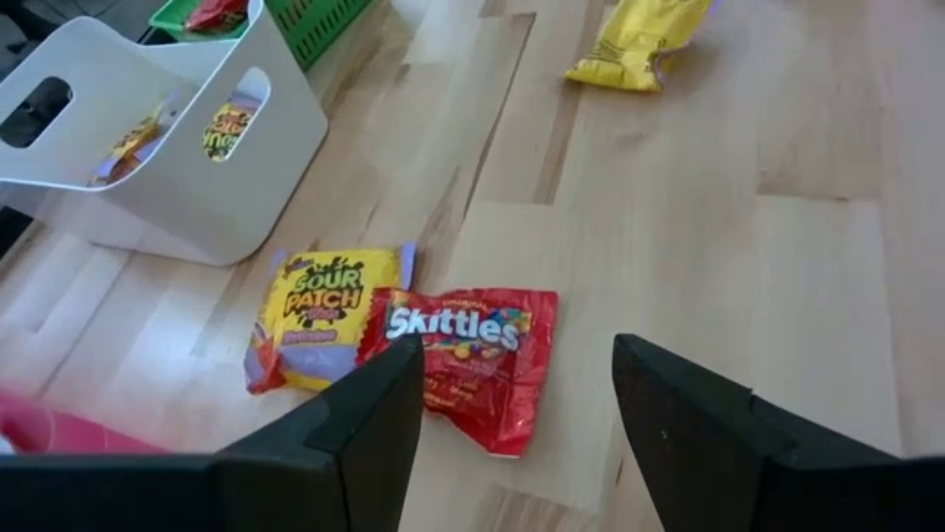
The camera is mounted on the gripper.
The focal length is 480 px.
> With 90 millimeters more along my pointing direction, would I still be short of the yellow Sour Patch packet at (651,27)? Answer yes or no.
yes
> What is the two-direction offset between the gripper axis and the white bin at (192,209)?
left: 151 millimeters, up: 4 millimeters
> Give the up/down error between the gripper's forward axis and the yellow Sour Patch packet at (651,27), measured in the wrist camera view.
up: 90 millimeters
